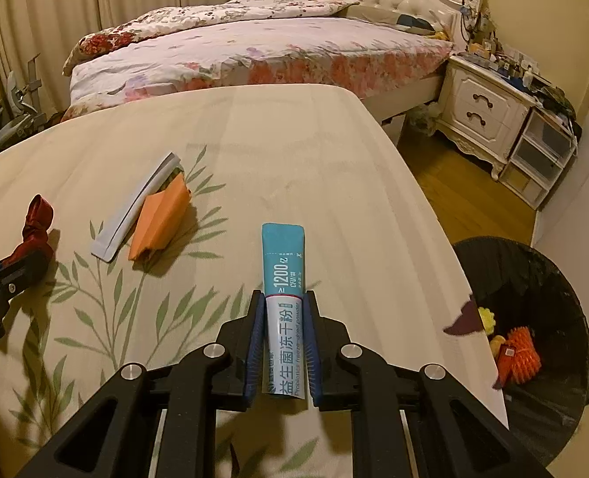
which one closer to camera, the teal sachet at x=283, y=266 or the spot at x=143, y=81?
teal sachet at x=283, y=266

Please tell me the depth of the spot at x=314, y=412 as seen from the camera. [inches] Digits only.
3.8

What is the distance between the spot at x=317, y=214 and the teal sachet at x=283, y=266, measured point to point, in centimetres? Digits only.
4.9

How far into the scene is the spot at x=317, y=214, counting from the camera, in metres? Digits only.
0.165

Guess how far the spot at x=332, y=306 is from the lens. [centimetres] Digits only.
12.8

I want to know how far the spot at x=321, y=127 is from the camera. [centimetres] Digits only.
23.1

